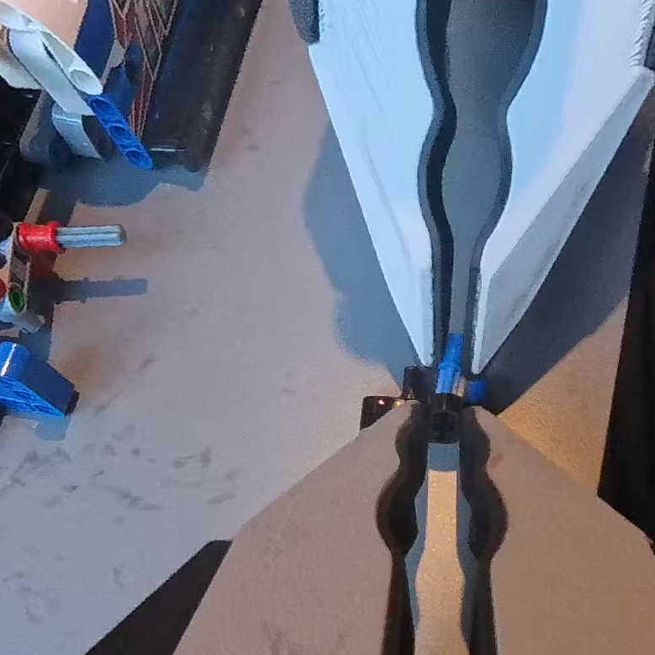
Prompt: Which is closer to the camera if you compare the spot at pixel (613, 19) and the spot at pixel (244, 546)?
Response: spot at pixel (244, 546)

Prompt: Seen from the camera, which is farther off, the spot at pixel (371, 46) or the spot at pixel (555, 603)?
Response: spot at pixel (371, 46)

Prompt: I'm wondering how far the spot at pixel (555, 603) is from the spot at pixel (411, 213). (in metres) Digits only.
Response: 0.084

